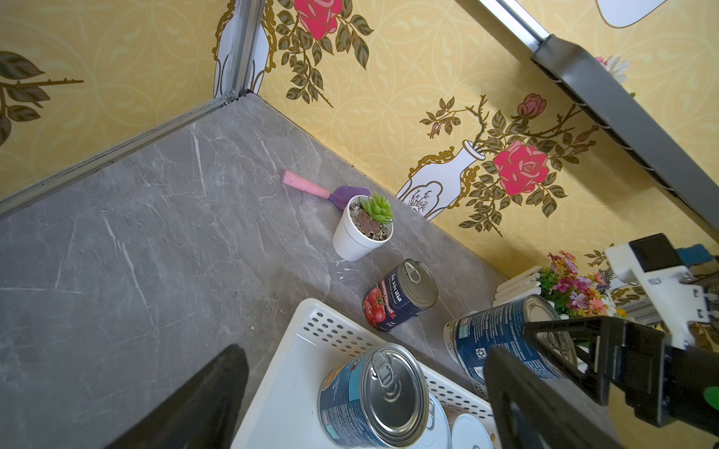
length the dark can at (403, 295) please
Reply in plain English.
About 12.3 centimetres.

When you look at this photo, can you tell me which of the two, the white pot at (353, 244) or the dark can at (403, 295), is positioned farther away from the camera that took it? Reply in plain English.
Probably the white pot.

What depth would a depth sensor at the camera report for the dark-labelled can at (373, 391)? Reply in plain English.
Its depth is about 24.8 centimetres.

